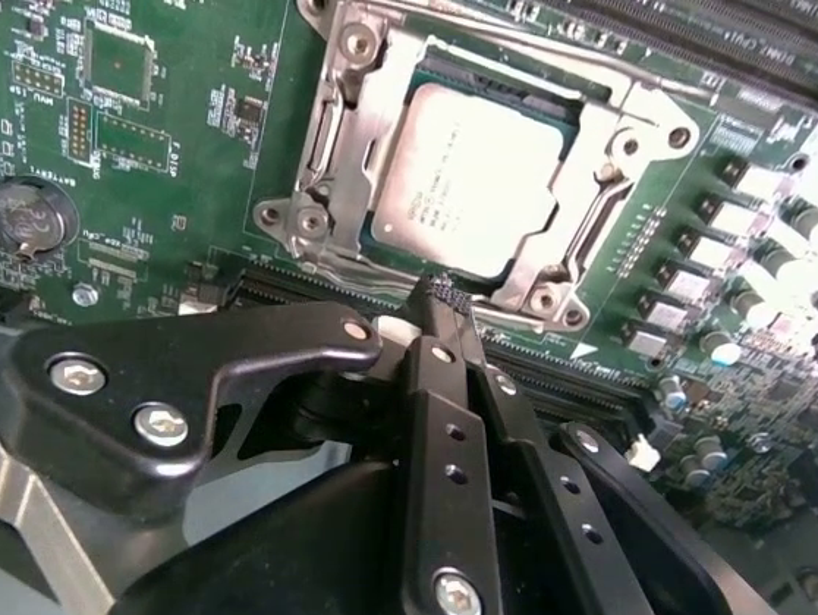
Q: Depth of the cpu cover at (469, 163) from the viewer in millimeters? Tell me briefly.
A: Roughly 144 mm from the viewpoint.
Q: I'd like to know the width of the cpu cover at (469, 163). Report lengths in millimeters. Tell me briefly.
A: About 43 mm, judging by the image.
